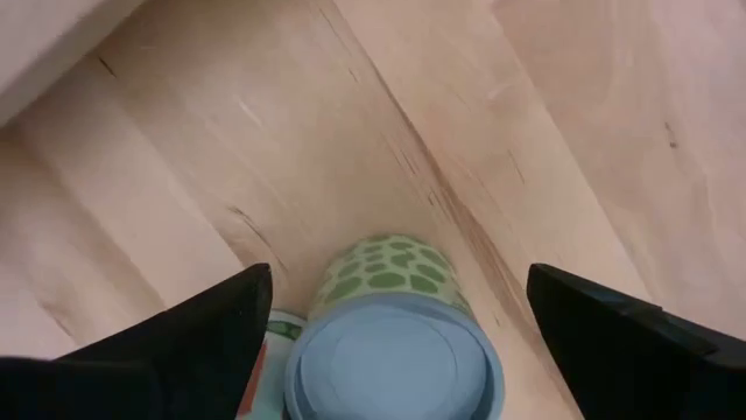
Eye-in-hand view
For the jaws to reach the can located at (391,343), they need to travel 0.4 cm left, 2.4 cm down and 0.1 cm forward.
